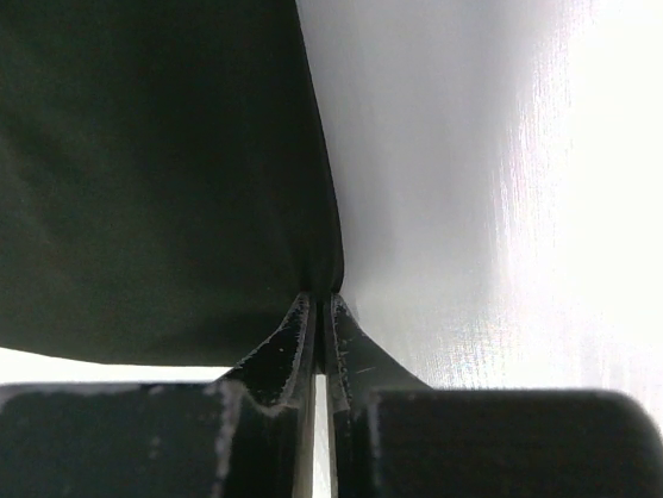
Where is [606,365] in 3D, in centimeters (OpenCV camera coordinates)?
(8.3, 3.5, 14.3)

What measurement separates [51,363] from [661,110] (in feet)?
0.891

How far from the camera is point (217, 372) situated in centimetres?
19.9

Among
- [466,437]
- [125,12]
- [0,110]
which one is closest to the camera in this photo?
[466,437]

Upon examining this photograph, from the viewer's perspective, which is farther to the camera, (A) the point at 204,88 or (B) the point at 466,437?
(A) the point at 204,88

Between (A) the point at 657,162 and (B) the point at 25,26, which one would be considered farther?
(B) the point at 25,26

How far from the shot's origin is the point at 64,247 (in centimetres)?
19.0

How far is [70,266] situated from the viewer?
0.194m

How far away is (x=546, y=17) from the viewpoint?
0.111m

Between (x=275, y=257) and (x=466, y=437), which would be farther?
(x=275, y=257)

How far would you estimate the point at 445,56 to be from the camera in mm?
122

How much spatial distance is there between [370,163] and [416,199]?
17 millimetres

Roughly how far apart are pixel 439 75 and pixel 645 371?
10.5 cm

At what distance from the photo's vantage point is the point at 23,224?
19.3 centimetres

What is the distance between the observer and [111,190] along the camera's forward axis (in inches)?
6.69

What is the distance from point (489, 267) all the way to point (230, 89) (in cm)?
9.4

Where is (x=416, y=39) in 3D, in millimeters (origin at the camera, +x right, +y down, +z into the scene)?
(22, -55, 122)

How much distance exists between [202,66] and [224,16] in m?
0.016

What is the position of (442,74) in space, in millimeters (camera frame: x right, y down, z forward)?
(29, -46, 124)

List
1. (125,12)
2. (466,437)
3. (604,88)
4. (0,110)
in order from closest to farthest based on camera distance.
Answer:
1. (466,437)
2. (604,88)
3. (125,12)
4. (0,110)

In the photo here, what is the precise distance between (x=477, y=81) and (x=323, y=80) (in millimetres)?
43

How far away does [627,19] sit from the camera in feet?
0.347

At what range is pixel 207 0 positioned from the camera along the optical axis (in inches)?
5.10
